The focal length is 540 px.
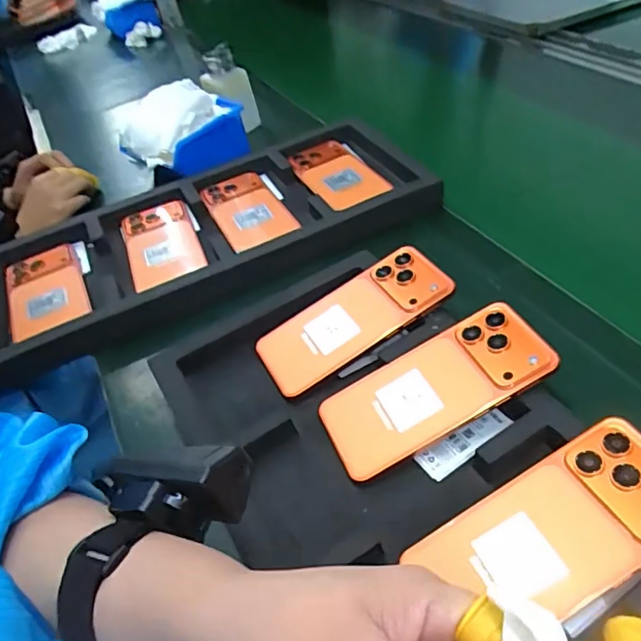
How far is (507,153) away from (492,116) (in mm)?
81

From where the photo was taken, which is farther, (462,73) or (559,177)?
(462,73)

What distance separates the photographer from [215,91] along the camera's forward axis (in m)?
0.804

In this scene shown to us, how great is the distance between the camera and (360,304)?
1.498 feet

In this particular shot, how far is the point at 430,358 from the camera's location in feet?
1.295

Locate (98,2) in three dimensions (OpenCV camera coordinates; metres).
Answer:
(-0.485, -0.700, 1.314)

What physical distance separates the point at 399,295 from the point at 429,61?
38.31 inches

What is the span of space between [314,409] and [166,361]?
0.432ft

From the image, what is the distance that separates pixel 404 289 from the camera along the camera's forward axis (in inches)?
17.58

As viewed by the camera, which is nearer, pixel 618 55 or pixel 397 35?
pixel 618 55

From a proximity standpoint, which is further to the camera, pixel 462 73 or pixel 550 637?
pixel 462 73

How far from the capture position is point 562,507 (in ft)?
0.948

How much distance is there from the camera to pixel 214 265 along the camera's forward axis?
55.1cm

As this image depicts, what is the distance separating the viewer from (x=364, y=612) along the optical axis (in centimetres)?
16.7

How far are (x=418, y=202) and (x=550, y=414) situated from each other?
31.0cm

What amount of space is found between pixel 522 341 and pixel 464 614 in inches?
9.46

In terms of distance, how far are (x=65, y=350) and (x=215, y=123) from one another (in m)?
0.362

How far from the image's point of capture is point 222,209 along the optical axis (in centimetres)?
64.6

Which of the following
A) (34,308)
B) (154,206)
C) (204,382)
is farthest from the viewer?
(154,206)

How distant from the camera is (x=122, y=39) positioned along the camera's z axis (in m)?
1.288

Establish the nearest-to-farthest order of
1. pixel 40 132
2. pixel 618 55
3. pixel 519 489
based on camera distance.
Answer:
pixel 519 489 → pixel 618 55 → pixel 40 132

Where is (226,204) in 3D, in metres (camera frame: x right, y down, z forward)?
(-0.106, -0.133, 0.652)

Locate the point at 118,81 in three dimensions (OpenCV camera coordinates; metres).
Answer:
(-0.385, -0.458, 1.132)
